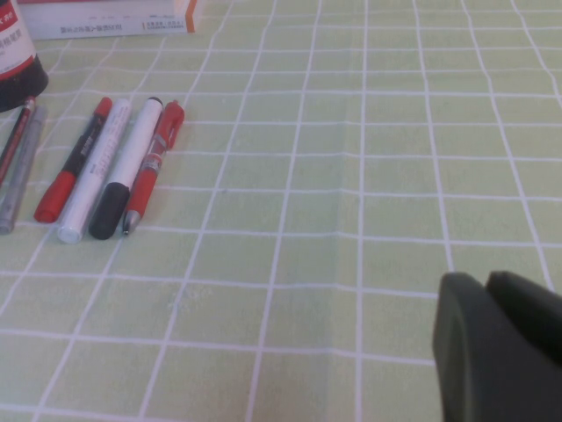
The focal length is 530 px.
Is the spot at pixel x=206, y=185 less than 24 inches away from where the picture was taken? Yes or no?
Yes.
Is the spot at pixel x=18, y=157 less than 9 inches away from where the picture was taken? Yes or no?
No.
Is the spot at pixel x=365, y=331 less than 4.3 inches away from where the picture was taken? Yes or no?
No.
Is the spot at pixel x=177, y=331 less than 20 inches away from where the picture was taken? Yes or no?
Yes.
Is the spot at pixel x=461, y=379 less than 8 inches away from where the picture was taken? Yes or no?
Yes.
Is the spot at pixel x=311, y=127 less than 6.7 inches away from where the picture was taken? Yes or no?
No.
